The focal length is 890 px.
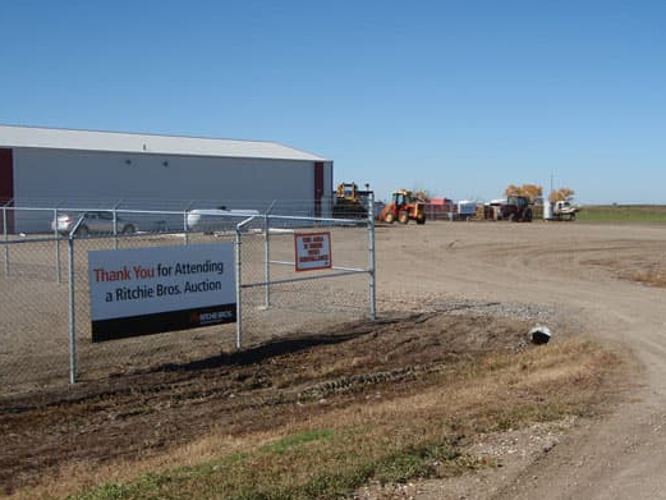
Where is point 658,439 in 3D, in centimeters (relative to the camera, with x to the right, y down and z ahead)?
(292, 170, 791)

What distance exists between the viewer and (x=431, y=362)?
13698 mm

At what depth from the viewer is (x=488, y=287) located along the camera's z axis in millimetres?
22435

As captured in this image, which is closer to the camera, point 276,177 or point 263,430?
point 263,430

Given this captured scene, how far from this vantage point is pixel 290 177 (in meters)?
58.8

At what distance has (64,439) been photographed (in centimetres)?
962

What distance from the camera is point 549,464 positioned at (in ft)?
23.2

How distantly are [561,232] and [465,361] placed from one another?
38715 mm

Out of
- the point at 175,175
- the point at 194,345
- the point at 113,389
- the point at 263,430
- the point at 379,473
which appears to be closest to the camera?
the point at 379,473

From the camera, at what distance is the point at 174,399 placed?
11.3 meters

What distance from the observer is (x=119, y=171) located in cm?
5032

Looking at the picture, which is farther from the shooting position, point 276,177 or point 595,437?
point 276,177

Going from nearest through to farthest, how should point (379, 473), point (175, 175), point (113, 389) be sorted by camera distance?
point (379, 473) < point (113, 389) < point (175, 175)

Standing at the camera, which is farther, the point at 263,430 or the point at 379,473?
the point at 263,430

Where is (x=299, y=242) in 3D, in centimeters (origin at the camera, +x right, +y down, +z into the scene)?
(-61, -14, 1641)

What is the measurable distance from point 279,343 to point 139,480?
7.43m

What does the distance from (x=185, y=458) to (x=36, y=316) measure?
9.28m

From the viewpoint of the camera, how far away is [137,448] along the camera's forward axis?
30.2 feet

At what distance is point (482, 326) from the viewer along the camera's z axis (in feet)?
53.0

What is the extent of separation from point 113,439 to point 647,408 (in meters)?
5.67

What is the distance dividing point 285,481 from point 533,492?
1811 millimetres

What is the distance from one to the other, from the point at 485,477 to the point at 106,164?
45.6 m

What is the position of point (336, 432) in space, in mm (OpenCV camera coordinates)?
(37, 1752, 8535)
